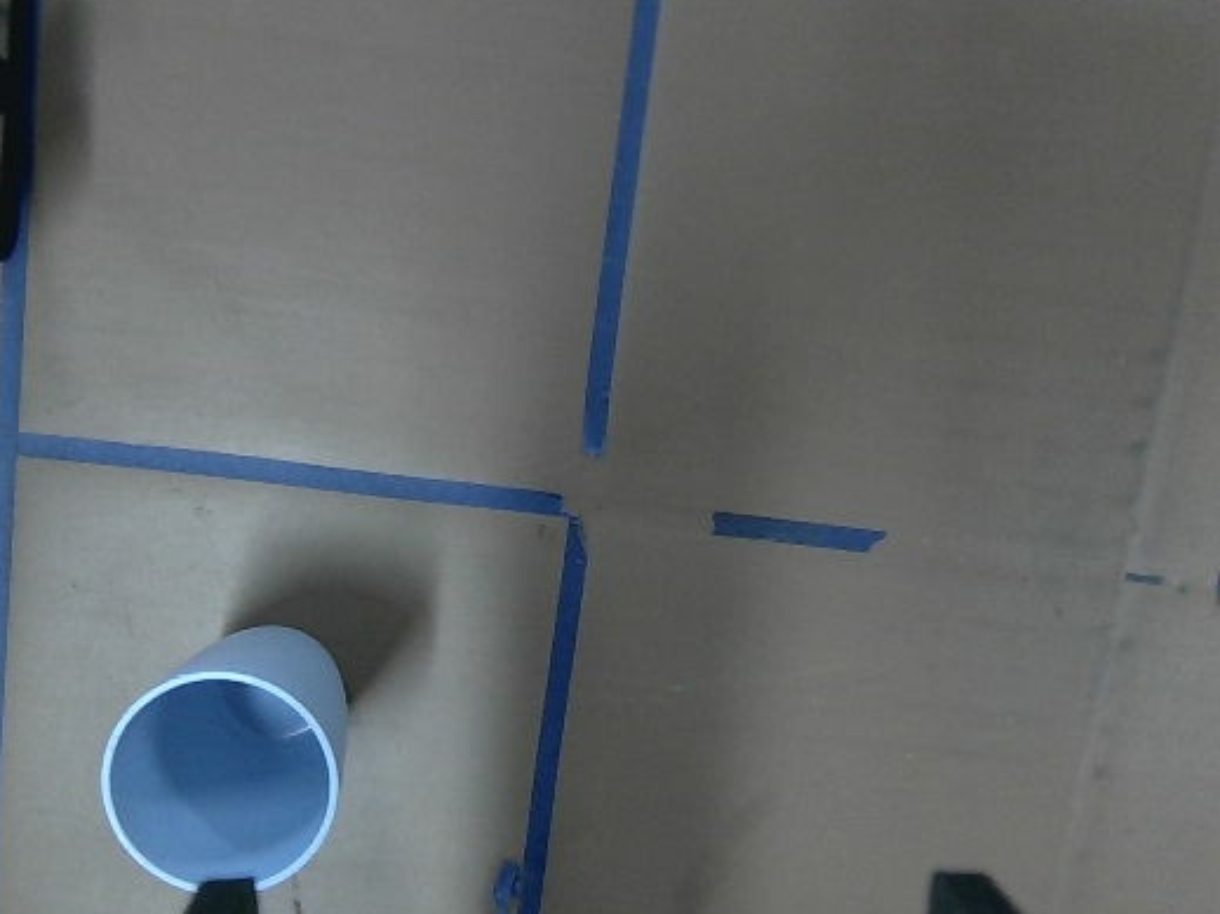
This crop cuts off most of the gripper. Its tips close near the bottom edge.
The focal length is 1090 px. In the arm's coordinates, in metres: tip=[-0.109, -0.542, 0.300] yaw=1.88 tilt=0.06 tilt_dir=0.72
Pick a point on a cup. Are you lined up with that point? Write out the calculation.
Cup: pixel (222, 762)
Spot straight below the gripper: (526, 517)
Error right in the image ≈ -0.124 m
Error up in the image ≈ -0.094 m
Image right, in the arm's axes = (cos(yaw), sin(yaw)) = (cos(1.88), sin(1.88)) = (-0.304, 0.953)
Image up, in the arm's axes = (-sin(yaw), cos(yaw)) = (-0.953, -0.304)
Move = error right · image right + error up · image up = -0.124 · (-0.304, 0.953) + (-0.094) · (-0.953, -0.304) = (0.127, -0.090) m
Goal = tip + move = (-0.109, -0.542) + (0.127, -0.090) = (0.018, -0.632) m
Distance to move = √(0.127² + (-0.090)²) = 0.156 m
Lined up (within 0.02 m)? 0.156 ≥ 0.02, so no
